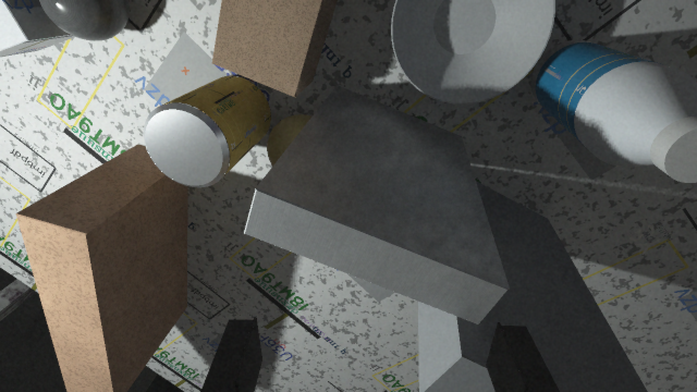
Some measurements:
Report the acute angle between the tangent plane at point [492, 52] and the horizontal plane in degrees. approximately 41°
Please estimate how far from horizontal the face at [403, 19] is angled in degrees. approximately 50°
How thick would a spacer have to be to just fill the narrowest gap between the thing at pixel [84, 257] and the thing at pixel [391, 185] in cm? approximately 17.9 cm
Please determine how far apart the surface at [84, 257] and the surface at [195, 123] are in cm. approximately 15.2 cm
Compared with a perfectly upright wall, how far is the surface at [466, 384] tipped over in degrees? approximately 90°
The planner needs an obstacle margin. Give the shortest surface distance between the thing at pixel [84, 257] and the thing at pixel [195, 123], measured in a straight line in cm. approximately 5.6 cm
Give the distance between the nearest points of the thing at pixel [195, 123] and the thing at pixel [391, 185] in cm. approximately 6.0 cm
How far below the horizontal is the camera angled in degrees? approximately 59°
